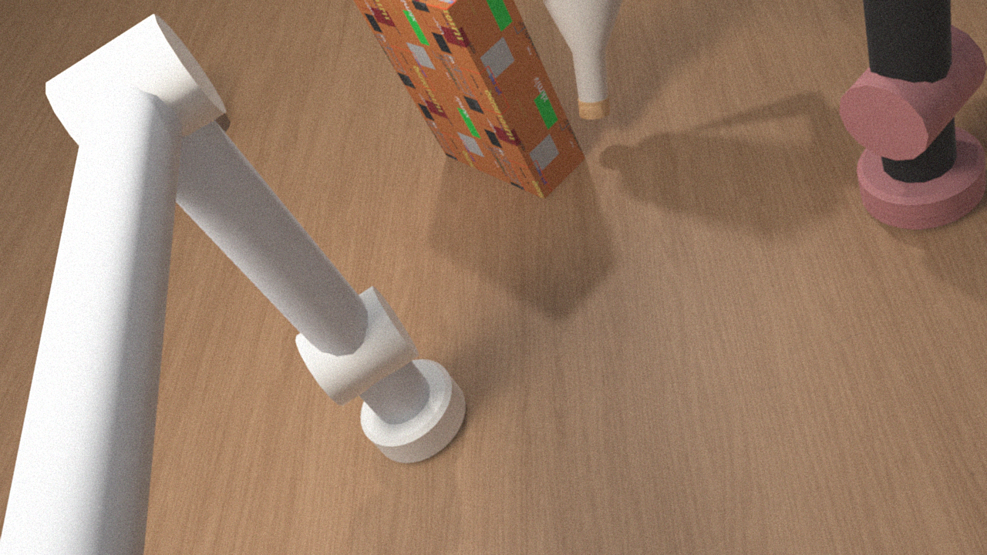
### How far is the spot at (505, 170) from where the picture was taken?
901 millimeters

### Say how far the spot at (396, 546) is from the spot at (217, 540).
182 millimeters

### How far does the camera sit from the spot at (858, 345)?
638 millimeters

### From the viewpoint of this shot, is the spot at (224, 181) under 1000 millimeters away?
yes

